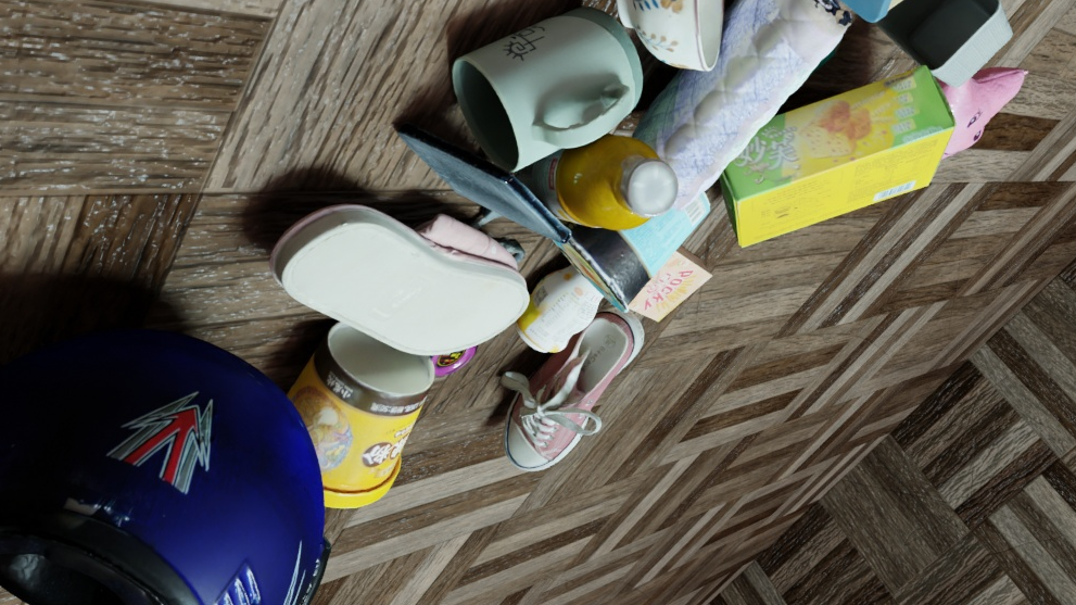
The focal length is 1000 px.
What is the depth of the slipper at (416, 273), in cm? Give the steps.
Opposite edges: (282, 237), (507, 329)
Real size across the line of sight ≈ 18.4 cm
Apparent size = √((507 − 282)² + (329 − 237)²) = 243 px
Distance from the camera = focal length × real size / apparent size = 1000 × 18.4 / 243 = 75.7 cm
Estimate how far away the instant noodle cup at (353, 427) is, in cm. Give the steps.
Opposite edges: (391, 347), (328, 508)
Real size across the line of sight ≈ 14.1 cm
Apparent size = √((391 − 328)² + (508 − 347)²) = 173 px
Distance from the camera = focal length × real size / apparent size = 1000 × 14.1 / 173 = 81.5 cm
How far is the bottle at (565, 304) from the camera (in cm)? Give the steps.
Opposite edges: (587, 279), (524, 342)
Real size across the line of sight ≈ 8.5 cm
Apparent size = √((587 − 524)² + (342 − 279)²) = 89 px
Distance from the camera = focal length × real size / apparent size = 1000 × 8.5 / 89 = 95.5 cm
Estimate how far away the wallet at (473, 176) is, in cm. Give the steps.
Opposite edges: (405, 143), (569, 229)
Real size across the line of sight ≈ 13.0 cm
Apparent size = √((569 − 405)² + (229 − 143)²) = 185 px
Distance from the camera = focal length × real size / apparent size = 1000 × 13.0 / 185 = 70.3 cm
